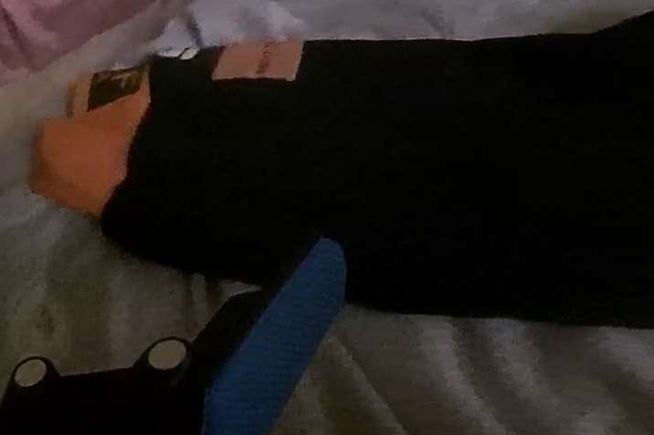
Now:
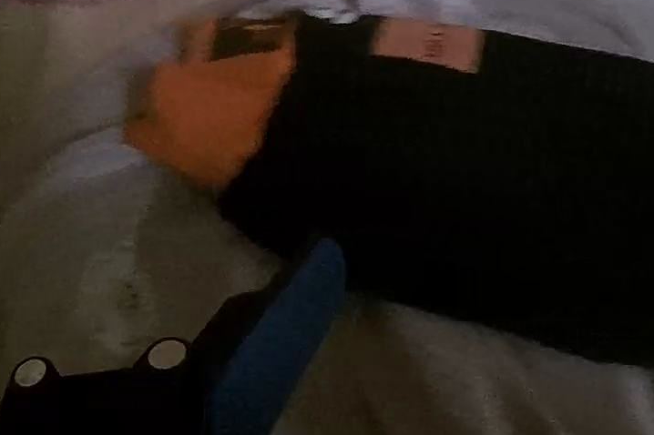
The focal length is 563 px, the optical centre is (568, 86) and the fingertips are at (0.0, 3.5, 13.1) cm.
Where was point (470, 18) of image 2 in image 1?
[298, 33]
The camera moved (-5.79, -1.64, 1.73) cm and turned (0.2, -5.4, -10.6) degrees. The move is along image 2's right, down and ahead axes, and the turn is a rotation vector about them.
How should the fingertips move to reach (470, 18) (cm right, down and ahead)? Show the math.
Match in image 1: (298, 33)
Lens distortion: too large to triangulate
Depth: about 24.6 cm
Right of the camera = (x - centre x) * depth / focal length = (470 - 568) * 24.6 / 563 = -4.3 cm
Down from the camera = (y - centre y) * depth / focal length = (18 - 86) * 24.6 / 563 = -3.0 cm
Offset = (right, down, depth) - fingertips = (-4.3, -3.0, 24.6) - (0.0, 3.5, 13.1) = (-4.3, -6.5, 11.5) cm
Between the fingers? no
